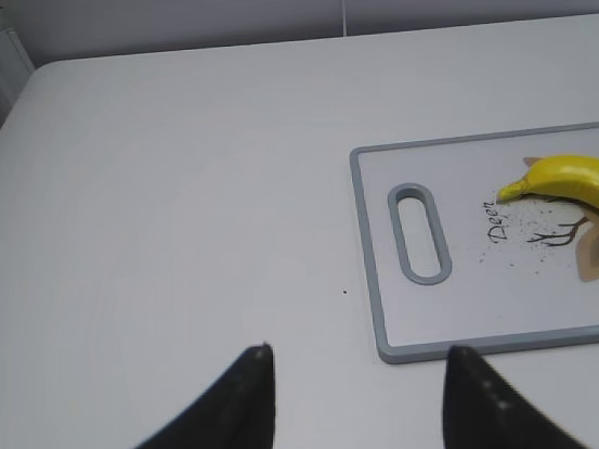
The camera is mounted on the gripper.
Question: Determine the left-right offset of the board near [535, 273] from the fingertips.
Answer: 13.9cm to the right

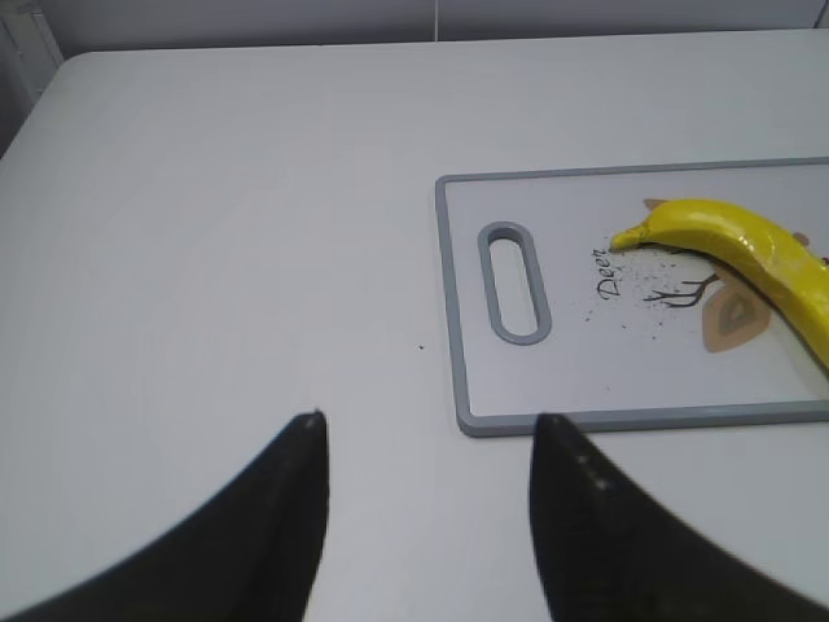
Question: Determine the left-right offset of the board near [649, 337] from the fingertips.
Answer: 14.5cm to the right

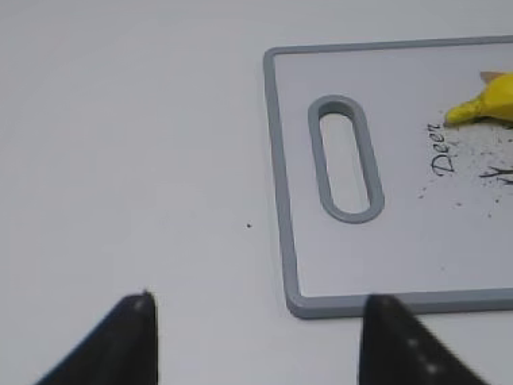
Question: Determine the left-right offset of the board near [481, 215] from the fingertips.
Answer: 14.1cm to the right

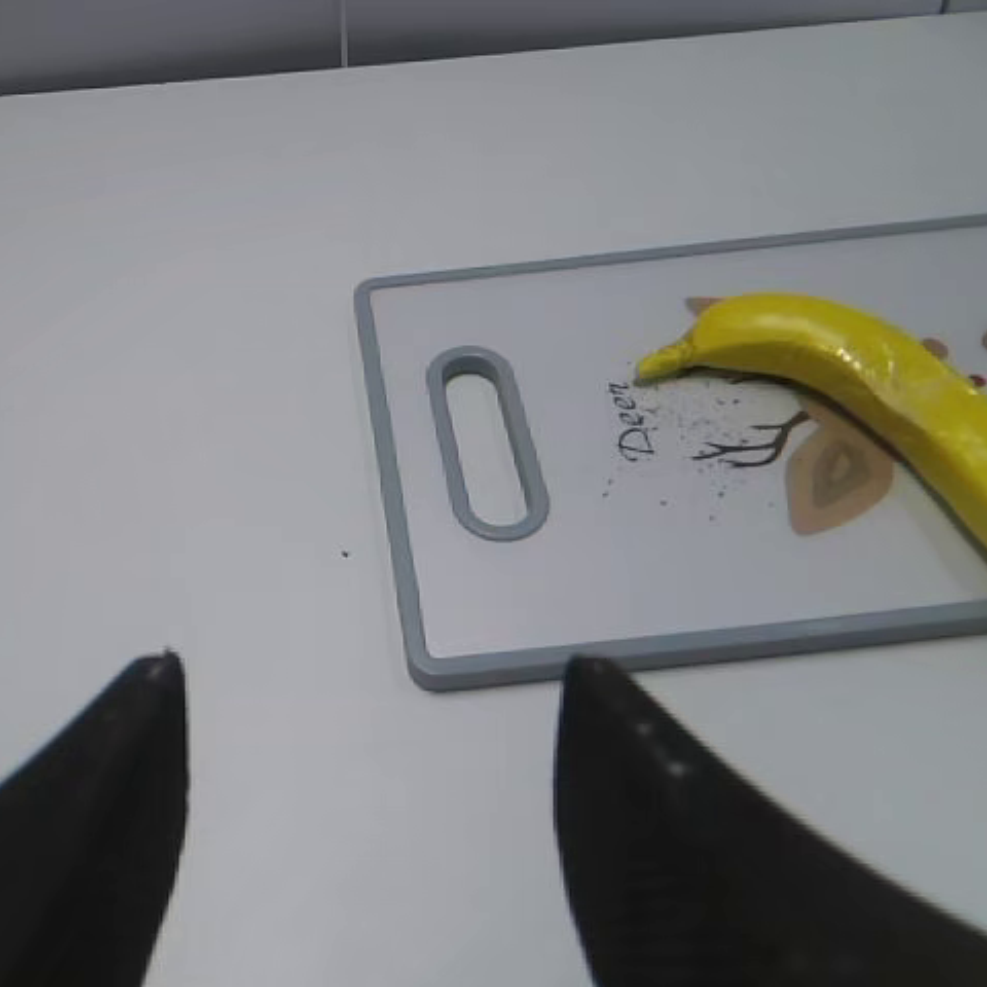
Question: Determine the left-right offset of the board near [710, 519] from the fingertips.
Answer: 14.0cm to the right

